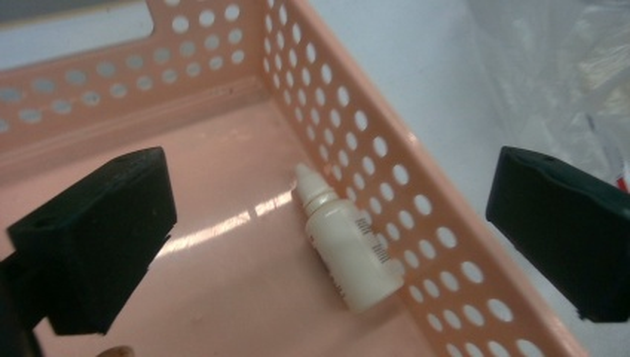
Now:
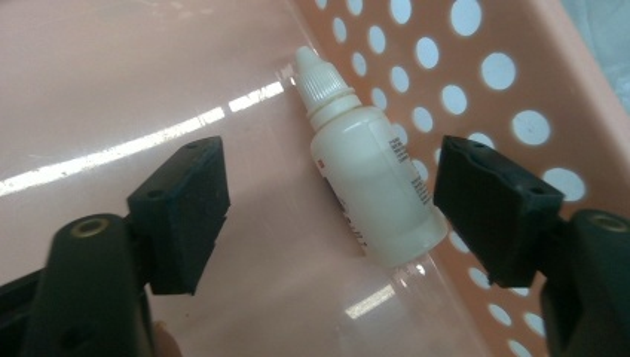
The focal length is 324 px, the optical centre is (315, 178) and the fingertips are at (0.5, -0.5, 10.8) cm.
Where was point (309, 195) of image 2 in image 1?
[306, 264]
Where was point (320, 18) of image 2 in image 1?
[312, 146]
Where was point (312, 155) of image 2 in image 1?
[307, 233]
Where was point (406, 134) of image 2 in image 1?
[370, 216]
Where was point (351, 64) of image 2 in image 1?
[332, 173]
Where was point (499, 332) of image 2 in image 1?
out of view
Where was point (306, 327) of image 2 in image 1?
out of view
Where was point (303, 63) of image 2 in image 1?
[301, 173]
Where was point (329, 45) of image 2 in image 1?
[318, 162]
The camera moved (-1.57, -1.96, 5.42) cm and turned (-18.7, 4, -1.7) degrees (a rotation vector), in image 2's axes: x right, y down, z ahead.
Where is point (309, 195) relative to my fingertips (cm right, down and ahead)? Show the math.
Match in image 1: (306, 264)
Lens distortion: small
With the camera's turn undone = (306, 264) rotated by (18.7, -4, 1.7) degrees = (283, 156)
Disparity in y = 156 - 195 = -39 px
Pixels from centre = 156 - 178 = -22 px
Depth = (focal length * move down - pixels from centre * move ahead) / disparity = (324 * (-1.96) - (-22) * 5.42) / (-39) = (-635.04 - (-119.24)) / (-39) = -515.8 / (-39) = 13.2 cm
Right of the camera = (x - centre x) * depth / focal length = (309 - 315) * 13.2 / 324 = -0.2 cm
Down from the camera = (y - centre y) * depth / focal length = (195 - 178) * 13.2 / 324 = 0.7 cm
From the fingertips = (right, down, depth) - fingertips = (-0.2, 0.7, 13.2) - (0.5, -0.5, 10.8) = (-0.7, 1.2, 2.4) cm
If I closed now, would that point be between the fingertips? no
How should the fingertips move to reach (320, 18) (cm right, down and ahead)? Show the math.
Match in image 1: (312, 146)
Lens distortion: small
With the camera's turn undone = (312, 146) rotated by (18.7, -4, 1.7) degrees = (291, 31)
Disparity in x = 291 - 320 = -29 px
Pixels from centre = 291 - 315 = -24 px
Depth = (focal length * move right - pixels from centre * move ahead) / disparity = (324 * (-1.57) - (-24) * 5.42) / (-29) = (-508.68 - (-130.08)) / (-29) = -378.6 / (-29) = 13.1 cm
Right of the camera = (x - centre x) * depth / focal length = (320 - 315) * 13.1 / 324 = 0.2 cm
Down from the camera = (y - centre y) * depth / focal length = (18 - 178) * 13.1 / 324 = -6.5 cm
From the fingertips = (right, down, depth) - fingertips = (0.2, -6.5, 13.1) - (0.5, -0.5, 10.8) = (-0.3, -6.0, 2.3) cm
If I closed now, would that point be between the fingertips? no
